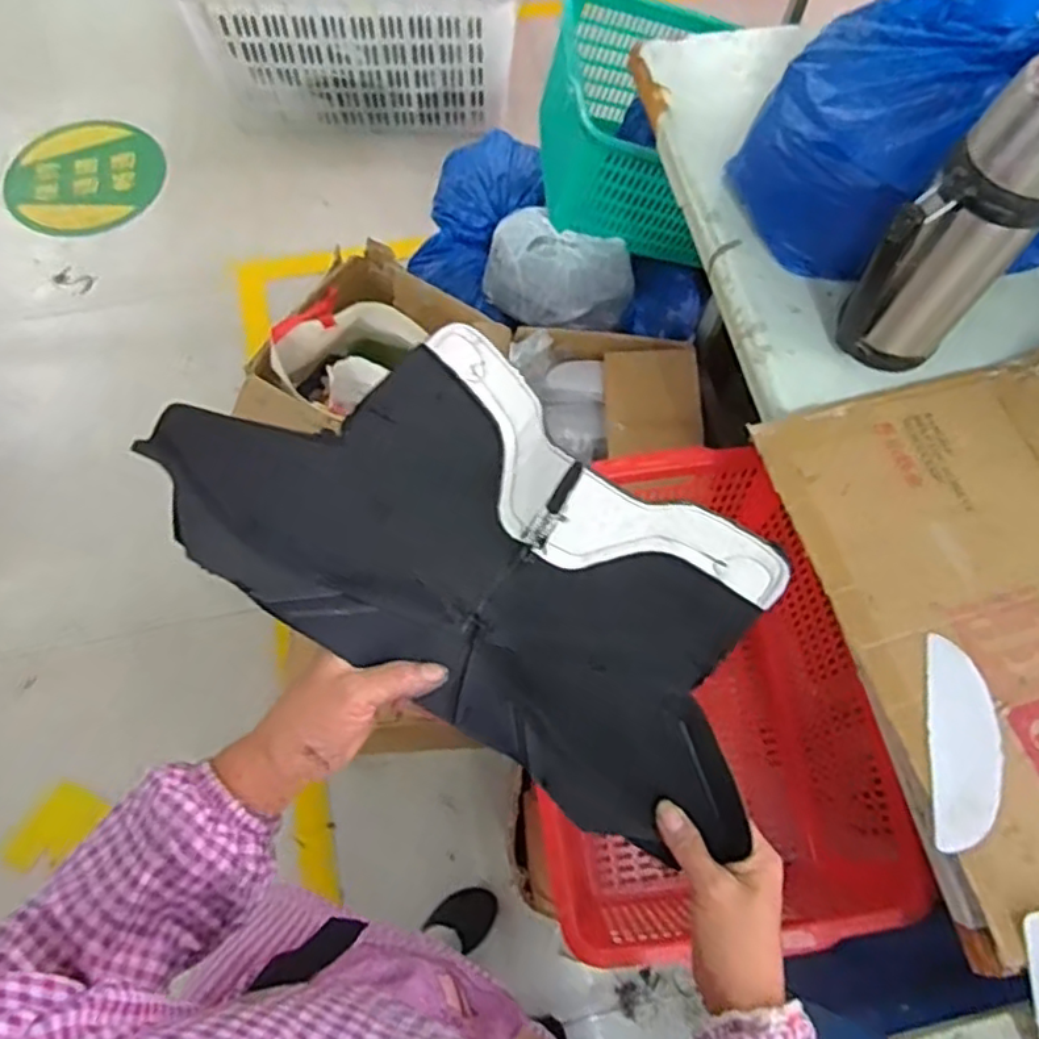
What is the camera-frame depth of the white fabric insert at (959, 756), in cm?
70.9
